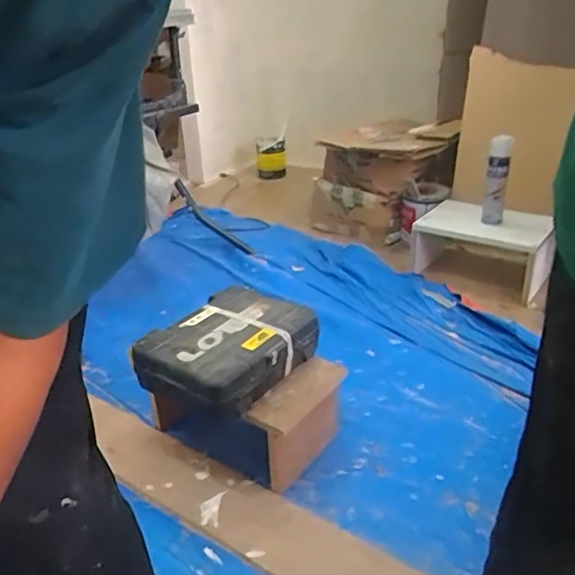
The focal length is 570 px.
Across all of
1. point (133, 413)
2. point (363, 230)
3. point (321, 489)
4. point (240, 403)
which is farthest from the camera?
point (363, 230)

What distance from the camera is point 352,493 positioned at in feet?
3.744

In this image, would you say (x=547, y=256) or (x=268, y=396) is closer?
(x=268, y=396)

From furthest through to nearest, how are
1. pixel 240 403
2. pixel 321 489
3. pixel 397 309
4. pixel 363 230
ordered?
pixel 363 230 > pixel 397 309 > pixel 321 489 > pixel 240 403

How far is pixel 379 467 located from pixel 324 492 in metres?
0.133

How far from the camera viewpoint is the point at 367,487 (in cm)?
114.8

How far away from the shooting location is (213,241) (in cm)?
210.0

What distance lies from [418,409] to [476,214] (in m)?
0.766

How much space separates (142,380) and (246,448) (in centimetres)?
25.0

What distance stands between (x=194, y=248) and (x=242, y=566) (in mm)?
1268

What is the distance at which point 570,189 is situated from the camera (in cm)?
48.3

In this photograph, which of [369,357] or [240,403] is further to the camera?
[369,357]

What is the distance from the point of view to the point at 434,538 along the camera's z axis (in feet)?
3.357

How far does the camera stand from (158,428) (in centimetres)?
128.7

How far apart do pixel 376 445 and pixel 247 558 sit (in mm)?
405

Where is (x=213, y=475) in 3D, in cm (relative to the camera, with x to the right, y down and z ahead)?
(-15.2, 38.5, 115.8)

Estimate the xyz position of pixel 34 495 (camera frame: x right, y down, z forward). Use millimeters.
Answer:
(-216, 178, 485)

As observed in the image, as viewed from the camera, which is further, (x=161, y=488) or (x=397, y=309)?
(x=397, y=309)

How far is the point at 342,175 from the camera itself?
213.9 cm

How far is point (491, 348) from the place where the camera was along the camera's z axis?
1510mm

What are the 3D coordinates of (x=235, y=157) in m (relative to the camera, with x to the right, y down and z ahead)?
(-0.263, -0.661, 2.879)

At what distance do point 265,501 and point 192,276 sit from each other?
97.1 centimetres

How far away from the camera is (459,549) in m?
1.005
